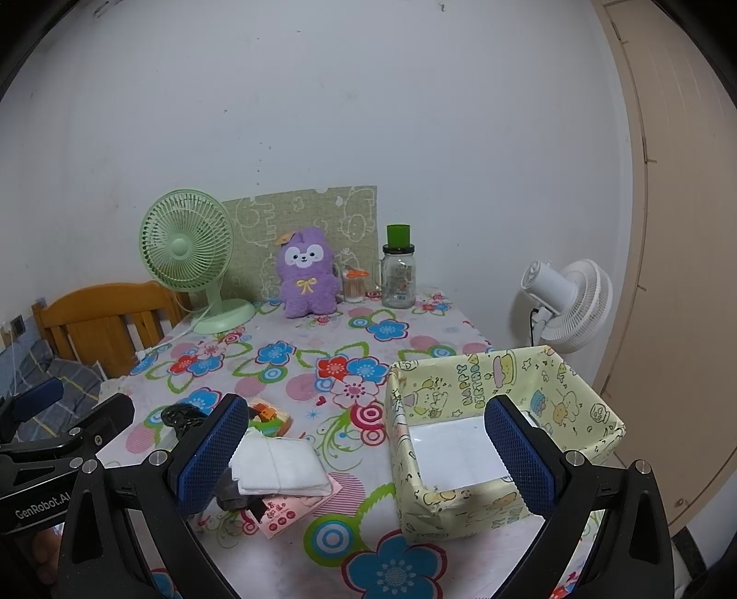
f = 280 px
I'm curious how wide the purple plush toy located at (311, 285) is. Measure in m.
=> 0.125 m
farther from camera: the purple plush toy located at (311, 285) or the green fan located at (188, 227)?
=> the purple plush toy
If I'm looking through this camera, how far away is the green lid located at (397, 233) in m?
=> 0.591 m
